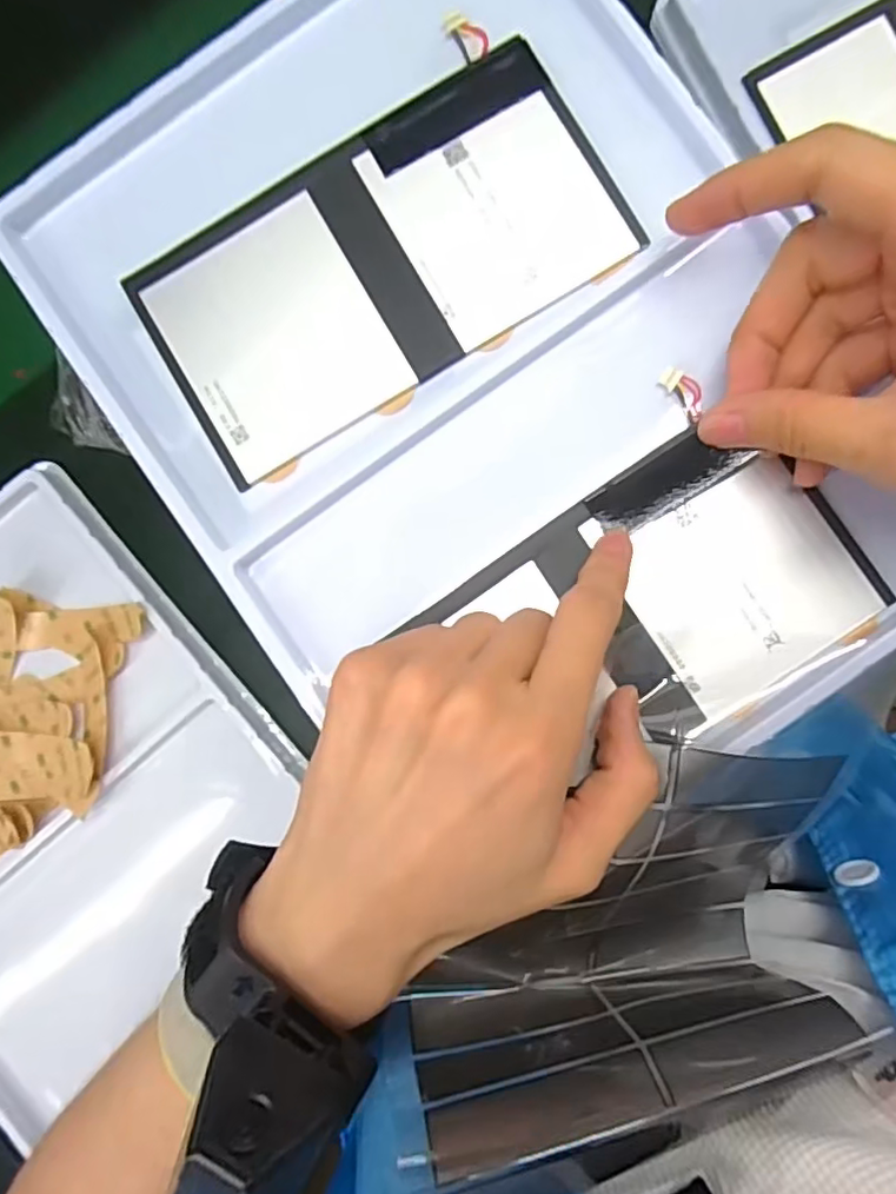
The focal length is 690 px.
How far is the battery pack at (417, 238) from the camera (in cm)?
25.3
